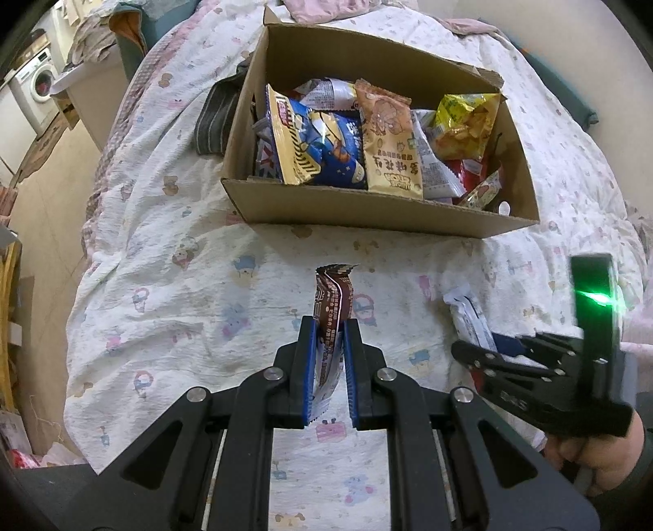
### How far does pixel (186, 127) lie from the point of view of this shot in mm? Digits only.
257

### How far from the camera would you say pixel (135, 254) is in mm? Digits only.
194

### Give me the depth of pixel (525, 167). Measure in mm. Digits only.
193

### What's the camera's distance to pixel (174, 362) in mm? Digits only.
168

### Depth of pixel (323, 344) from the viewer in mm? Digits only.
117

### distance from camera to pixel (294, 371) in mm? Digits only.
81

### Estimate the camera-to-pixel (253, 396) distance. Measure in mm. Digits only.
67

